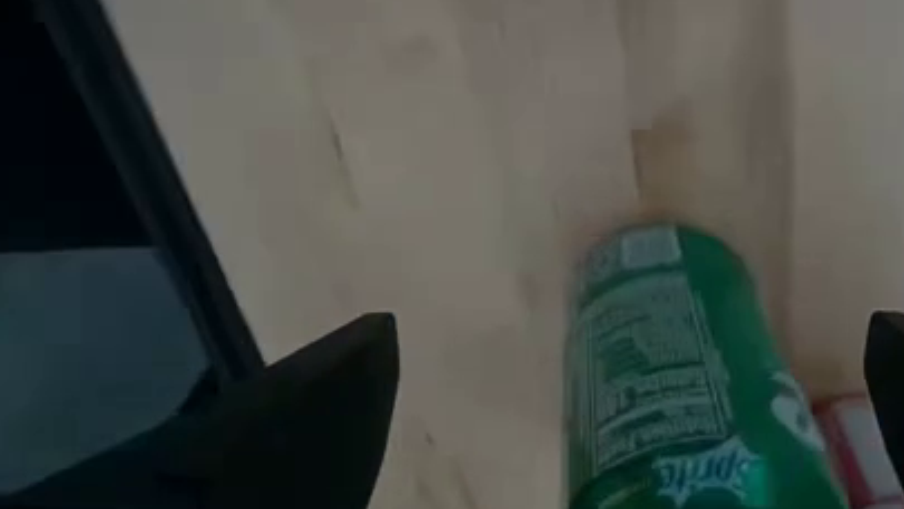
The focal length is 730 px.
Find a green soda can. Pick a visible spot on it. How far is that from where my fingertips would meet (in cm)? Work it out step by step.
Where the fingertips would meet: at (622, 338), depth: about 10.9 cm
Green soda can: at (706, 503), depth: about 14.2 cm
Forward = object depth - fingertip depth = 14.2 - 10.9 = 3.3 cm
Right of the fingertips: about 2.0 cm
Down from the fingertips: about 3.8 cm
Straight-line distance = sqrt(forward^2 + right^2 + down^2) = sqrt(3.3^2 + 2.0^2 + 3.8^2) = 5.4 cm
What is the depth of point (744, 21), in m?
0.214
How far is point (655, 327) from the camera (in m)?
0.189
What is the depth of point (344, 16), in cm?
21.6
